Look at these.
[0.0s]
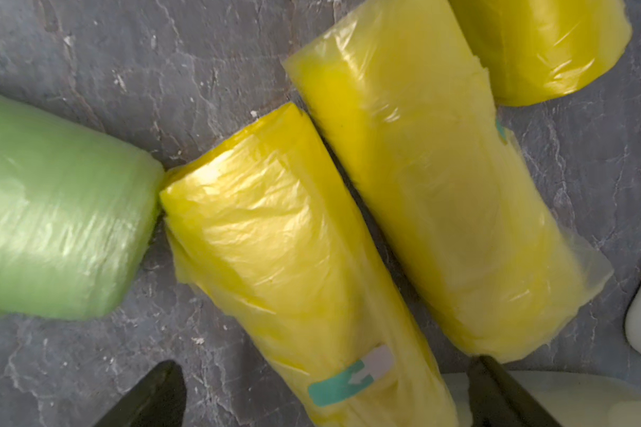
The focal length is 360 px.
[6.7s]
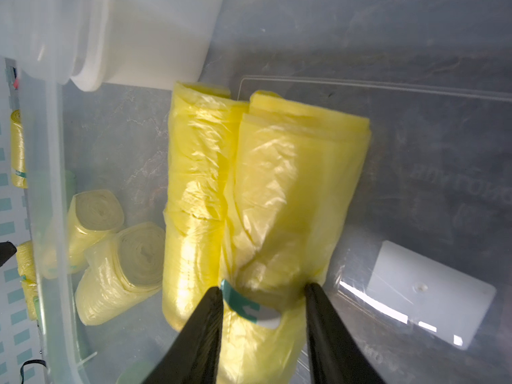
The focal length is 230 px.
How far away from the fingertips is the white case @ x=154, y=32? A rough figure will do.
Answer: Roughly 0.14 m.
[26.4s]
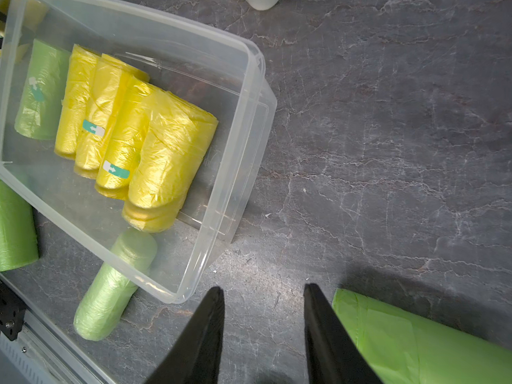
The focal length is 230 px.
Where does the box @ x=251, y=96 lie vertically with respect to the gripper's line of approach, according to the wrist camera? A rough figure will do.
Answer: Up 0.06 m.
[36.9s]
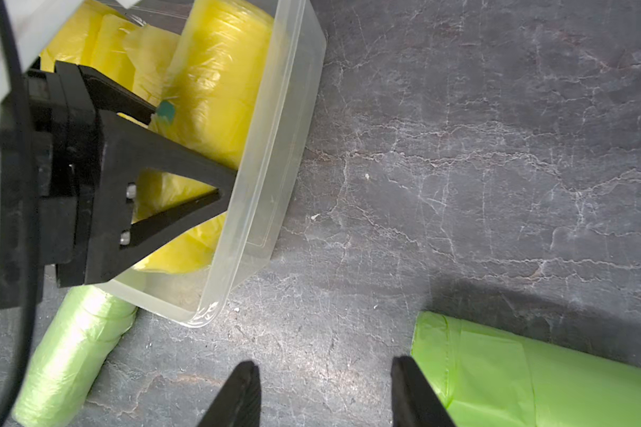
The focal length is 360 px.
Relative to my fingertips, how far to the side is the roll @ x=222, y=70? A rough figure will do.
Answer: Left 0.06 m.
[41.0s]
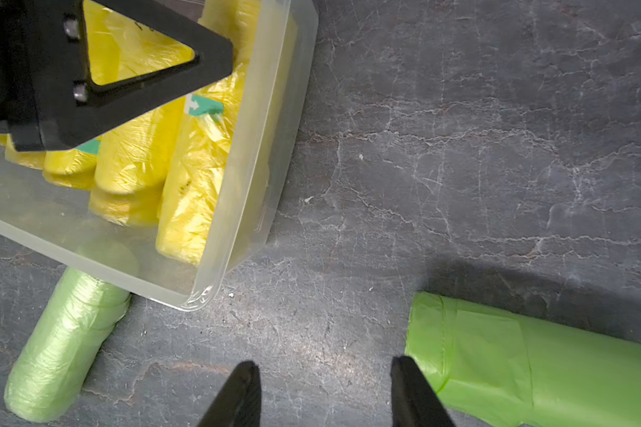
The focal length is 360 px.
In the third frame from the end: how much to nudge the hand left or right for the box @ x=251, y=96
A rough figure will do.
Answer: Left 0.01 m.
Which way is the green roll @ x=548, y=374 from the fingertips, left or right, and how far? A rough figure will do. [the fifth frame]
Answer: Right 0.11 m.
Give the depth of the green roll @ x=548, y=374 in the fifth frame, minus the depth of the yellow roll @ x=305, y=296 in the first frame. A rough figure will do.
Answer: 0.07 m.
